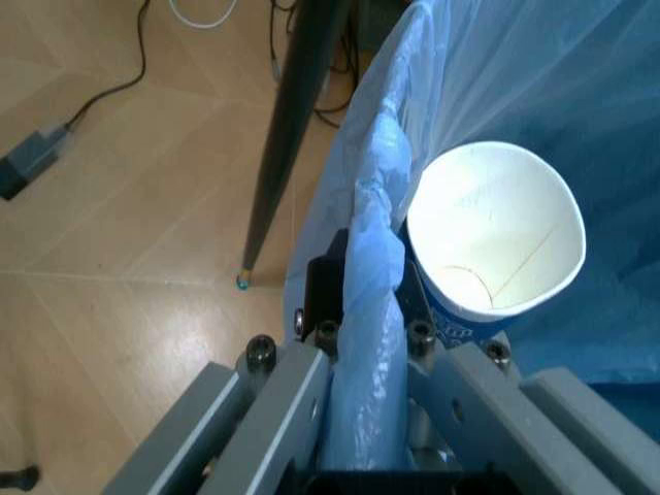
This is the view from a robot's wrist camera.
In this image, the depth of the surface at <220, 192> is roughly 86.7 cm.
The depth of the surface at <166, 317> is 77.1 cm.
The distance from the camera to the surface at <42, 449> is 66.4 cm.
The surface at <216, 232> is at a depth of 84.2 cm.
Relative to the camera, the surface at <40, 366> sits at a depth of 69.0 cm.
